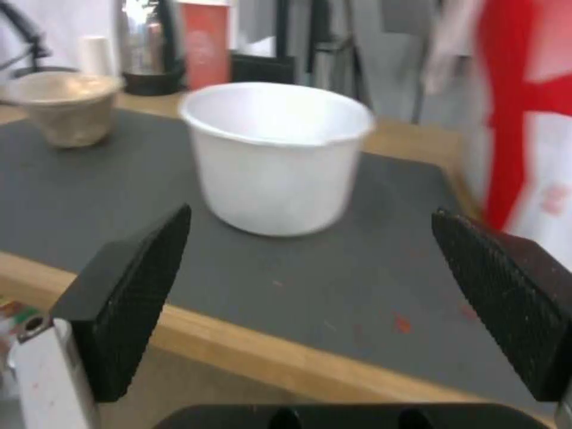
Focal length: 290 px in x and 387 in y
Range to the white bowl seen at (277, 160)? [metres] 0.272 m, roughly.
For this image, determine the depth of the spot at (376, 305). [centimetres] It's 25.8 cm away.
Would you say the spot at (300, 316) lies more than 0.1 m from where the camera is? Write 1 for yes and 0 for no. 1
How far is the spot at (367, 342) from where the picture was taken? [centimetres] 22.7 cm, roughly.
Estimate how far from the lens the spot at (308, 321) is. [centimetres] Somewhere near 24.0 cm.
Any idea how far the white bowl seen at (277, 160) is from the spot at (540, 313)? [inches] My estimate is 8.7 in.
